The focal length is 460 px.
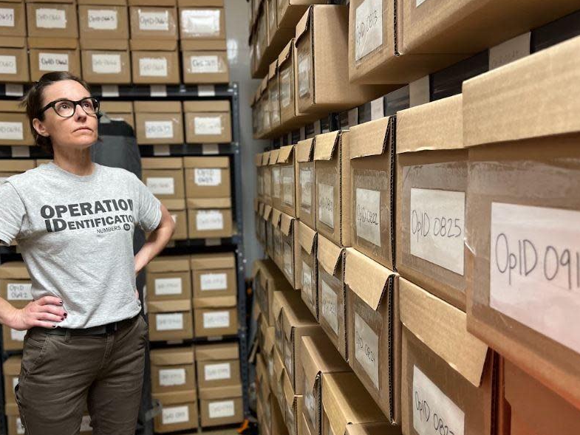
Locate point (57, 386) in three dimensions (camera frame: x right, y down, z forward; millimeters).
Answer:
(-678, 493, 1331)

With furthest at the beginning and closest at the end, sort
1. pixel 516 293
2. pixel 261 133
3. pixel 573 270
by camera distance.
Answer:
pixel 261 133 > pixel 516 293 > pixel 573 270

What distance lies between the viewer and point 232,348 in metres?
2.48

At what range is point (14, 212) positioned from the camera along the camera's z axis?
1283 millimetres

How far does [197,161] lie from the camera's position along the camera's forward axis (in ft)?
7.78

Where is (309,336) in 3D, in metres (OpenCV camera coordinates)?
(0.06, 0.33, 1.30)

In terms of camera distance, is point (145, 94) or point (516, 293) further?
point (145, 94)

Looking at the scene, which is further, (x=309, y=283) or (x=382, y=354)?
(x=309, y=283)

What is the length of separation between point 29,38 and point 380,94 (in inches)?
77.4

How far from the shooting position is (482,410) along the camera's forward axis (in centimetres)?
45

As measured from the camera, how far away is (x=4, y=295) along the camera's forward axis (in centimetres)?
221

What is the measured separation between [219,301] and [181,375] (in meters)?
0.44

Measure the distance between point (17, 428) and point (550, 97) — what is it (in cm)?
281

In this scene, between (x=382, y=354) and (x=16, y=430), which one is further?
(x=16, y=430)

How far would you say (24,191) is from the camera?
130 centimetres

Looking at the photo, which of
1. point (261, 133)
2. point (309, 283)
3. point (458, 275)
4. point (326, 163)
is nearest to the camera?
point (458, 275)

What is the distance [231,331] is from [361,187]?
187 centimetres

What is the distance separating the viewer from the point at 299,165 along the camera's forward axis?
4.30ft

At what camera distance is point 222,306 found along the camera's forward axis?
2.43 m

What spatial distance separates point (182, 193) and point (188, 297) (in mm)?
545

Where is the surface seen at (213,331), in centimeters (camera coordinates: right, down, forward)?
(-41, 61, 247)

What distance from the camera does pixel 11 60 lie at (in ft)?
7.25

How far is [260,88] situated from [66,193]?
1057mm
